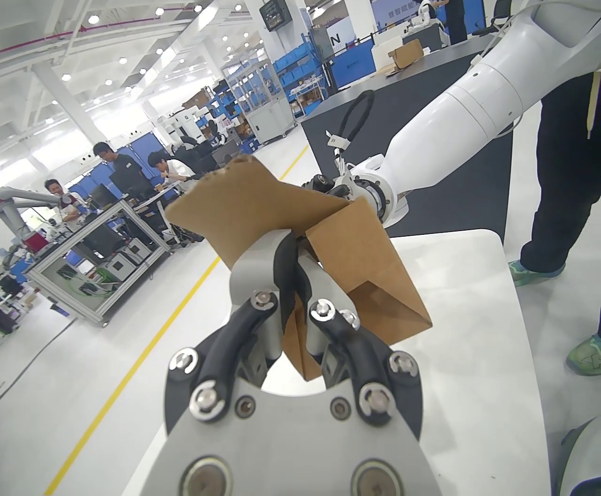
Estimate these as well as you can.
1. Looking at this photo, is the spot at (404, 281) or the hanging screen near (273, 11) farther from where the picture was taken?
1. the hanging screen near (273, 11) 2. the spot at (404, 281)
1. the hanging screen near (273, 11)
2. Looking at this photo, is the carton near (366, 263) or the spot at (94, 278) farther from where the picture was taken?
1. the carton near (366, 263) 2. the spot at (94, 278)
2. the spot at (94, 278)
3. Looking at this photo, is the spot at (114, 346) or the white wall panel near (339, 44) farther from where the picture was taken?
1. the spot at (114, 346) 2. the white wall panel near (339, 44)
2. the white wall panel near (339, 44)
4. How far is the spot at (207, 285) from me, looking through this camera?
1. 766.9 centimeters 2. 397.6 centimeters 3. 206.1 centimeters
3. 206.1 centimeters
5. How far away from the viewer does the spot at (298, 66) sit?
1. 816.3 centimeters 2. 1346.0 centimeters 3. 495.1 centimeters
3. 495.1 centimeters
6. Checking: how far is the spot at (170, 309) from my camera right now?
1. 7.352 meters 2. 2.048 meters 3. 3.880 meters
2. 2.048 meters
